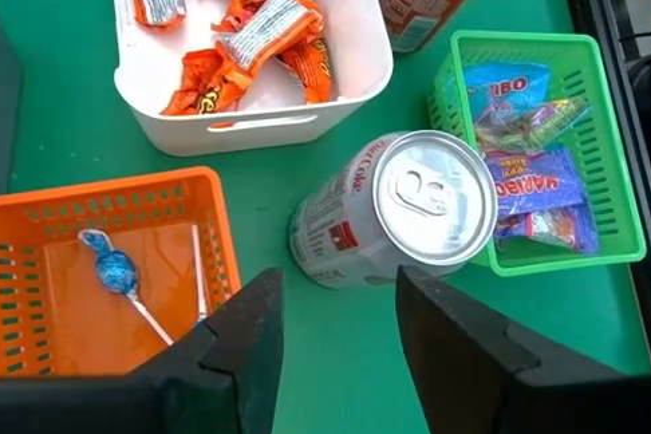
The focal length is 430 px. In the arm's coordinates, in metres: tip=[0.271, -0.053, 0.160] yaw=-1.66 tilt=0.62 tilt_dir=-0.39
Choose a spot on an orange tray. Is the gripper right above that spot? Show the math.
Orange tray: at (2, 240)
Spot straight below the gripper: (256, 308)
Gap right in the picture ≈ -0.126 m
Gap up in the picture ≈ 0.028 m
Picture right, in the arm's axes = (cos(yaw), sin(yaw)) = (cos(-1.66), sin(-1.66)) = (-0.089, -0.996)
Picture up, in the arm's axes = (-sin(yaw), cos(yaw)) = (0.996, -0.089)
Move = gap right * picture right + gap up * picture up = -0.126 * (-0.089, -0.996) + 0.028 * (0.996, -0.089) = (0.039, 0.123) m
Target = tip + move = (0.271, -0.053) + (0.039, 0.123) = (0.310, 0.070) m
Length of the move = sqrt(0.039^2 + 0.123^2) = 0.129 m
Lined up (within 0.02 m)? 0.129 >= 0.02, so no
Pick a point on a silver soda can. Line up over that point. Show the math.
Silver soda can: at (397, 227)
Spot straight below the gripper: (256, 308)
Gap right in the picture ≈ 0.037 m
Gap up in the picture ≈ 0.026 m
Picture right, in the arm's axes = (cos(yaw), sin(yaw)) = (cos(-1.66), sin(-1.66)) = (-0.089, -0.996)
Picture up, in the arm's axes = (-sin(yaw), cos(yaw)) = (0.996, -0.089)
Move = gap right * picture right + gap up * picture up = 0.037 * (-0.089, -0.996) + 0.026 * (0.996, -0.089) = (0.023, -0.039) m
Target = tip + move = (0.271, -0.053) + (0.023, -0.039) = (0.294, -0.092) m
Length of the move = sqrt(0.023^2 + (-0.039)^2) = 0.045 m
Lined up to begin with (within 0.02 m)? 0.045 >= 0.02, so no
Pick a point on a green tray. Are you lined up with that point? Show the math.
Green tray: at (598, 153)
Spot straight below the gripper: (256, 308)
Gap right in the picture ≈ 0.223 m
Gap up in the picture ≈ 0.102 m
Picture right, in the arm's axes = (cos(yaw), sin(yaw)) = (cos(-1.66), sin(-1.66)) = (-0.089, -0.996)
Picture up, in the arm's axes = (-sin(yaw), cos(yaw)) = (0.996, -0.089)
Move = gap right * picture right + gap up * picture up = 0.223 * (-0.089, -0.996) + 0.102 * (0.996, -0.089) = (0.082, -0.231) m
Target = tip + move = (0.271, -0.053) + (0.082, -0.231) = (0.353, -0.284) m
Length of the move = sqrt(0.082^2 + (-0.231)^2) = 0.245 m
Lined up (within 0.02 m)? 0.245 >= 0.02, so no
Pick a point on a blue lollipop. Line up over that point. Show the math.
Blue lollipop: at (117, 275)
Spot straight below the gripper: (256, 308)
Gap right in the picture ≈ -0.078 m
Gap up in the picture ≈ 0.015 m
Picture right, in the arm's axes = (cos(yaw), sin(yaw)) = (cos(-1.66), sin(-1.66)) = (-0.089, -0.996)
Picture up, in the arm's axes = (-sin(yaw), cos(yaw)) = (0.996, -0.089)
Move = gap right * picture right + gap up * picture up = -0.078 * (-0.089, -0.996) + 0.015 * (0.996, -0.089) = (0.022, 0.076) m
Target = tip + move = (0.271, -0.053) + (0.022, 0.076) = (0.293, 0.023) m
Length of the move = sqrt(0.022^2 + 0.076^2) = 0.079 m
Lined up to begin with (within 0.02 m)? 0.079 >= 0.02, so no
